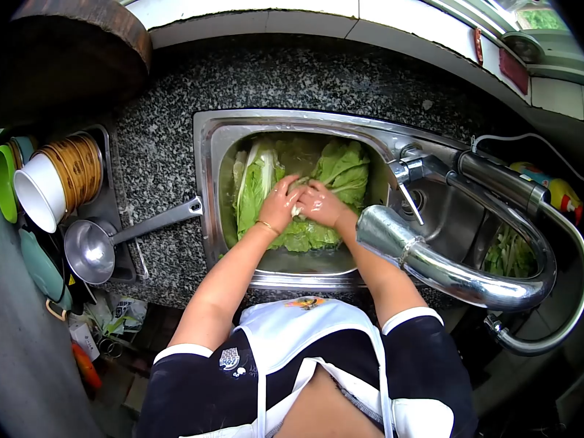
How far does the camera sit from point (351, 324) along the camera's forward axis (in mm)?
202

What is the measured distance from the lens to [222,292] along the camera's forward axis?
0.33 m

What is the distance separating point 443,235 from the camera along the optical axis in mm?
583

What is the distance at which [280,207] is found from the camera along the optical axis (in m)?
0.45

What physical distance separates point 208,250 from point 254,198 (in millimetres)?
150

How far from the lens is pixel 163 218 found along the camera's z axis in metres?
0.36

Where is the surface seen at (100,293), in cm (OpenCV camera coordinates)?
(-84.8, 32.2, 68.9)

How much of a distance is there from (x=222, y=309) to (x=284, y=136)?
359mm

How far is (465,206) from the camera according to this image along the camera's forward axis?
1.681 ft

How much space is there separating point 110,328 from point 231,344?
1.15 metres

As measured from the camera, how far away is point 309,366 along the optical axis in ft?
0.70

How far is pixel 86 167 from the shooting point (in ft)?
0.90

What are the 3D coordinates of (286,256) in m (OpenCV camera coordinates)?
(-0.015, 0.094, 0.558)

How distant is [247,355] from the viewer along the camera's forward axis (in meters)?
0.21

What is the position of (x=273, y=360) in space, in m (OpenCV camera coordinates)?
(-0.018, 0.144, 0.196)

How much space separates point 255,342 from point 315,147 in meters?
0.40

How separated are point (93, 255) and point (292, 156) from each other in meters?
0.57
